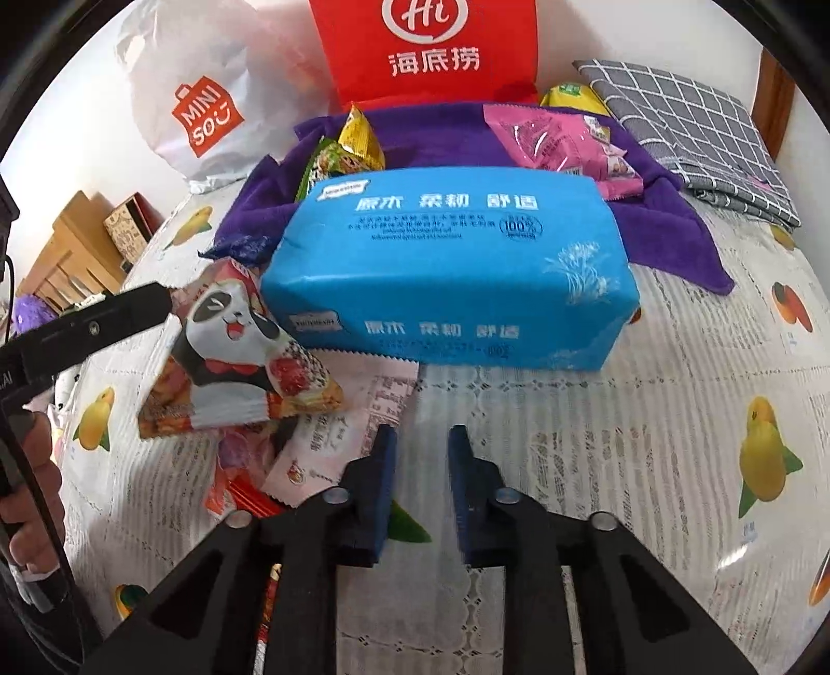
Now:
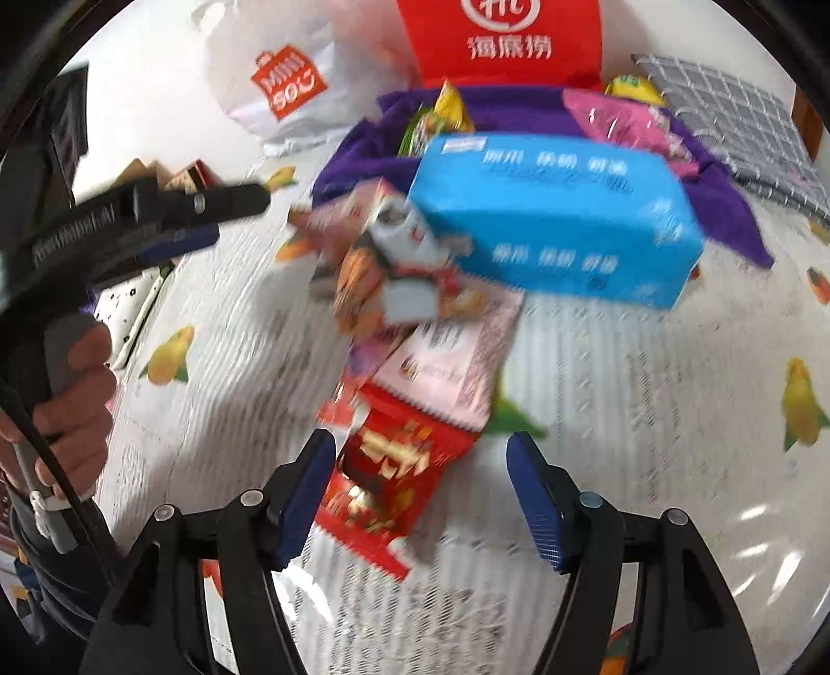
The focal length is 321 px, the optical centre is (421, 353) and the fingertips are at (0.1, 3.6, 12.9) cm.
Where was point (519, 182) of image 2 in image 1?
[391, 238]
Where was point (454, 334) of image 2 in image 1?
[338, 428]
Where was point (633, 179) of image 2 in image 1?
[544, 217]
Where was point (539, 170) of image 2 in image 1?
[420, 216]
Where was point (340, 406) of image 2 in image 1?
[218, 496]
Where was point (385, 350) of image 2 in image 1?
[251, 443]
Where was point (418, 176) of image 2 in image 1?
[284, 237]
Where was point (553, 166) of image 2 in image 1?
[439, 209]
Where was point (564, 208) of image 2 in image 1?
[445, 271]
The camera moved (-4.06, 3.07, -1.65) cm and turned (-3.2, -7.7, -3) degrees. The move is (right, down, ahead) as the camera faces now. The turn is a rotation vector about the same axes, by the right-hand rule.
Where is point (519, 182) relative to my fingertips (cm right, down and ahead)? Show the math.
Match in image 1: (391, 238)
Lens distortion: too large to triangulate
Estimated depth ≈ 13.2 cm
Right of the camera ≈ 4.7 cm
Down from the camera ≈ -8.2 cm
From the fingertips = (right, down, depth) − fingertips = (4.7, -8.2, 13.2) − (0.1, 3.6, 12.9) = (4.6, -11.8, 0.3) cm
Between the fingers? no
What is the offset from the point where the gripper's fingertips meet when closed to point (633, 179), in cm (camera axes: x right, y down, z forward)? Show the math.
Match in image 1: (544, 217)
Lens distortion: too large to triangulate
Estimated depth ≈ 11.9 cm
Right of the camera ≈ 10.8 cm
Down from the camera ≈ -8.9 cm
From the fingertips = (right, down, depth) − fingertips = (10.8, -8.9, 11.9) − (0.1, 3.6, 12.9) = (10.7, -12.5, -1.0) cm
Between the fingers? no
